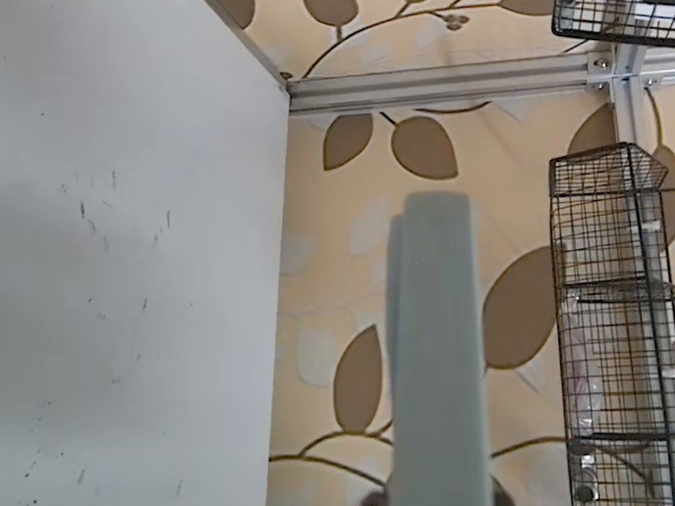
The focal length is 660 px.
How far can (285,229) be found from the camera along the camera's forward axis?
845 mm

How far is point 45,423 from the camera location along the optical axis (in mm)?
428

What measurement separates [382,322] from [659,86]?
16.73 inches

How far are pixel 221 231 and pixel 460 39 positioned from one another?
0.333 meters

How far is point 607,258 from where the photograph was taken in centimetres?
68.0

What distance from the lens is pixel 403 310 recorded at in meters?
0.085

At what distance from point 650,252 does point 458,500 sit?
26.55 inches

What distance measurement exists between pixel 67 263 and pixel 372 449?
0.429 metres

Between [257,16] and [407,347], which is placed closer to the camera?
[407,347]

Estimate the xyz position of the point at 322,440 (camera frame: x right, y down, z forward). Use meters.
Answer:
(-0.008, 0.191, 0.782)

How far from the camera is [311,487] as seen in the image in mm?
776

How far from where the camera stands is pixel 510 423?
720mm

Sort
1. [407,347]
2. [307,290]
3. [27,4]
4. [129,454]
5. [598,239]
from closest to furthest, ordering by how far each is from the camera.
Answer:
[407,347] → [27,4] → [129,454] → [598,239] → [307,290]

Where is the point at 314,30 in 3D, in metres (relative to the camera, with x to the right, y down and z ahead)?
(-0.021, -0.233, 0.718)

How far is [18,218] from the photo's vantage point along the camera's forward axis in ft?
1.336

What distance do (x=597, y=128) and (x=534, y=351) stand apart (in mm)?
258

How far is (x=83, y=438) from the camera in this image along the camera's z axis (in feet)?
1.509

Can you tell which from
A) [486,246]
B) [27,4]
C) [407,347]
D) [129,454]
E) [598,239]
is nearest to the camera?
[407,347]

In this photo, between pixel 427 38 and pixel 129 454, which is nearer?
pixel 129 454

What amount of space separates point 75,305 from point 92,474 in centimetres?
10.2

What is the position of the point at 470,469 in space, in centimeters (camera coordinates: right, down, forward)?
(1.5, 2.1, 7.3)

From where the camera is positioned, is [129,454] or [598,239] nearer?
[129,454]

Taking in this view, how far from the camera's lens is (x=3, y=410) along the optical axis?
39.9 cm
